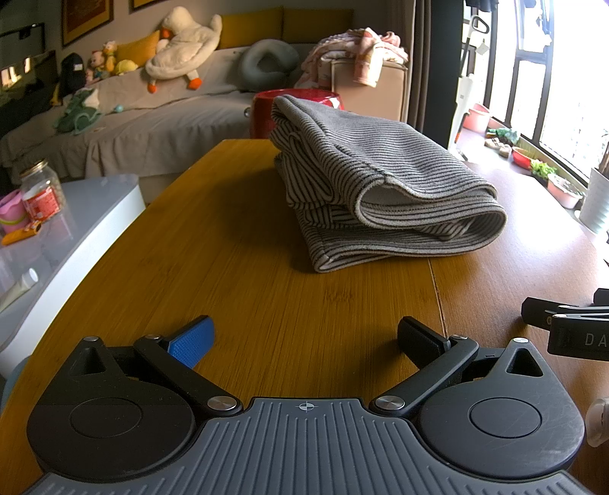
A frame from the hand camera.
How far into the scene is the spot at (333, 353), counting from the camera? Maybe 14.3 cm.
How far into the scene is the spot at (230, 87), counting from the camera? Maybe 130.4 cm.
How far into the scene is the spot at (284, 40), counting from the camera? Maybe 126.1 cm.
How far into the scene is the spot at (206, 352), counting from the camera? Maybe 14.2 cm.
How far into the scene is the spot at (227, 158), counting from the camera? Maybe 35.4 cm.
